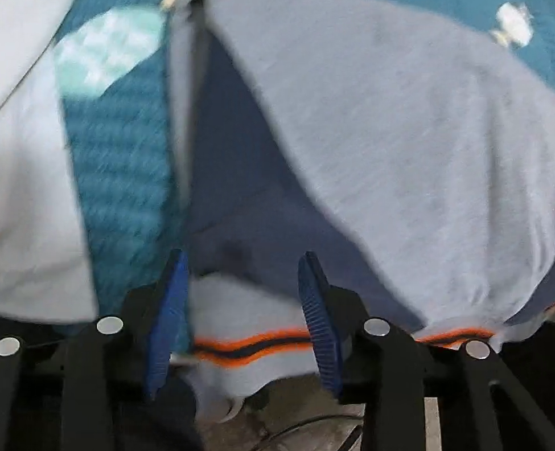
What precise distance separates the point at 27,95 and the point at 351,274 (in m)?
0.25

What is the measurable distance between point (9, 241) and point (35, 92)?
0.10 m

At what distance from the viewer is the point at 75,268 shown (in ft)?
0.60

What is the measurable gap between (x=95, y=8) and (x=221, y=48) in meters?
0.12

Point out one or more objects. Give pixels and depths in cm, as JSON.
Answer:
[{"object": "grey garment", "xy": [385, 124], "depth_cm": 22.9}]

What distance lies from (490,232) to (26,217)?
0.34 m

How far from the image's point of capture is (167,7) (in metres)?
0.23

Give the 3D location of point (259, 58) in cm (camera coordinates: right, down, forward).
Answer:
(-1.1, -11.2, 21.8)

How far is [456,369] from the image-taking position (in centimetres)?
7.1

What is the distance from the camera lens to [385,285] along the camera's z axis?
0.22 meters

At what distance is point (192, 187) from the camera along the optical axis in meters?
0.20

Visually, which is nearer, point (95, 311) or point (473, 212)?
point (95, 311)

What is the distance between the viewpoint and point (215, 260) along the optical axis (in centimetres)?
20.0

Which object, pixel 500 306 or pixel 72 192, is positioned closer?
pixel 72 192

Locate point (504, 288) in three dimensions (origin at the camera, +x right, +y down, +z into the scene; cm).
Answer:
(19.6, 6.1, 25.4)

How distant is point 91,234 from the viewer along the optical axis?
0.620 feet

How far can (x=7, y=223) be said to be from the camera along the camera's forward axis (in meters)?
0.17

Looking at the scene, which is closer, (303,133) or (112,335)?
(112,335)
